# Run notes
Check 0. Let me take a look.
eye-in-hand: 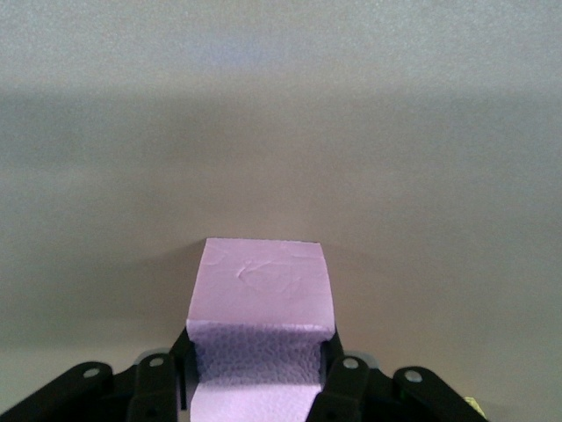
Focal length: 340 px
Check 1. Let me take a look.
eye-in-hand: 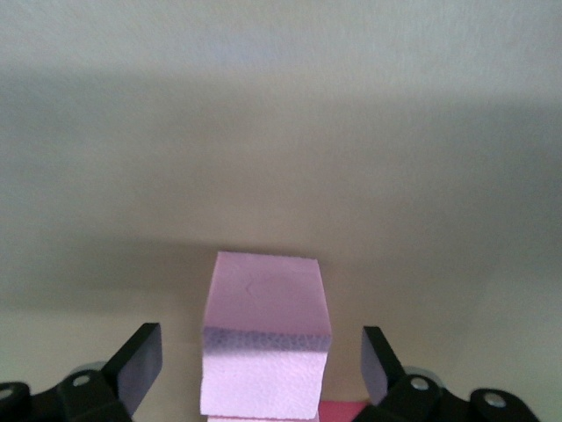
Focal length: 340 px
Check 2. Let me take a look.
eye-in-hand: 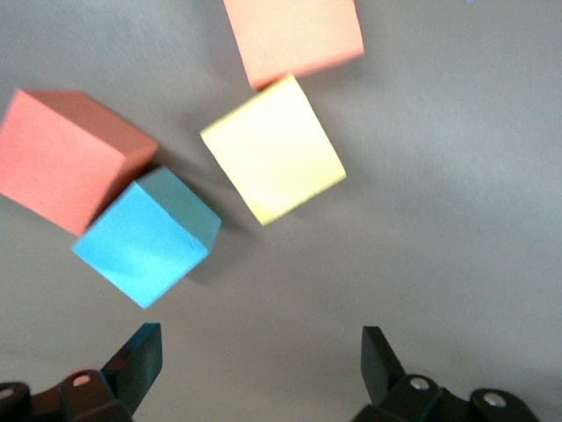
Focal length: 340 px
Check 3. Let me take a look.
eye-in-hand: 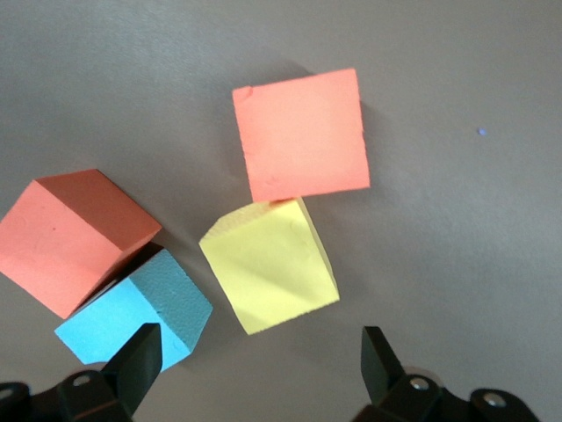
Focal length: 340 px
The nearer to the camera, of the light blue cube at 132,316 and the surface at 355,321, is the light blue cube at 132,316.
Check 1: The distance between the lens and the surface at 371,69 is 16 cm.
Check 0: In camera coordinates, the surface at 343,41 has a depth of 14 cm.
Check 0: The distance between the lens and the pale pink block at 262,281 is 15 cm.
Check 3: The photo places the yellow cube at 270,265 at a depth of 19 cm.
